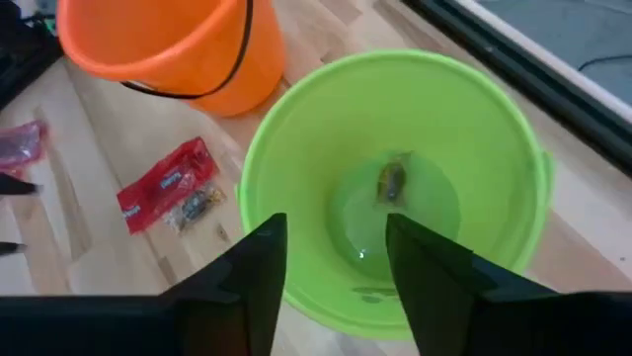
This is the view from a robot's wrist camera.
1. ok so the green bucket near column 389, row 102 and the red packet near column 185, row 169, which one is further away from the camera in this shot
The red packet.
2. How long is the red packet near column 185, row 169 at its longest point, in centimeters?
11.4 centimeters.
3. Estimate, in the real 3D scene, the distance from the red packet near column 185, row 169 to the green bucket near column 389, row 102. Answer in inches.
8.8 inches.
